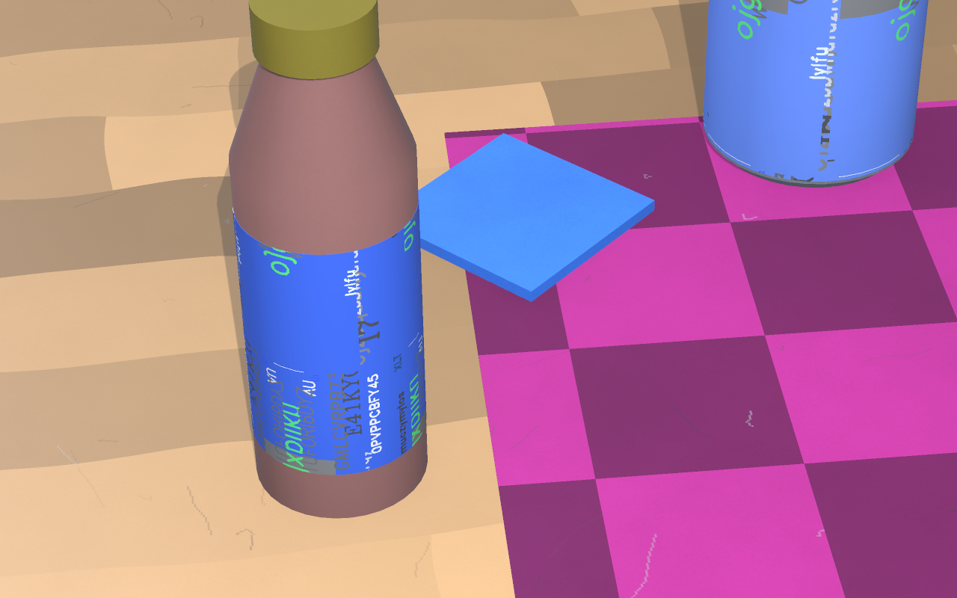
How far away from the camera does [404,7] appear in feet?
2.777

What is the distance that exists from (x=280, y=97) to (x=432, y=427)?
129 millimetres

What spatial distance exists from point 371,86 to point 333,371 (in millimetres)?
76

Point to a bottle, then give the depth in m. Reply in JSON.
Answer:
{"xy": [329, 263], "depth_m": 0.589}

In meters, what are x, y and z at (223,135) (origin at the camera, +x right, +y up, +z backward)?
(-0.081, 0.052, -0.784)

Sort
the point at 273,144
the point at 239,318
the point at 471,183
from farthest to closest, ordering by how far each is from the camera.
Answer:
1. the point at 471,183
2. the point at 239,318
3. the point at 273,144

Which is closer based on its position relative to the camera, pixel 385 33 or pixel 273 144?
pixel 273 144

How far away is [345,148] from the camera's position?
57.6 centimetres

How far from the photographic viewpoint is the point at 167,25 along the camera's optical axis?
2.753ft

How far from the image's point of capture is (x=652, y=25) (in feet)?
2.739

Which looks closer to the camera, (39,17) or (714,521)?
(714,521)

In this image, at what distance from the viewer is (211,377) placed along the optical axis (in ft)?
2.249

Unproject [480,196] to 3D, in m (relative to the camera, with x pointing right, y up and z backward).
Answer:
(0.001, 0.031, -0.747)

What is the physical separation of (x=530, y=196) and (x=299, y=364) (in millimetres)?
158

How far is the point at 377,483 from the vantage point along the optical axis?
634 millimetres

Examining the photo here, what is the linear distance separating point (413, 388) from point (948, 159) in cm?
22.4

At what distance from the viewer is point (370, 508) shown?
0.638 metres

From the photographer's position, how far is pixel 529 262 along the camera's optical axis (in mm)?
720
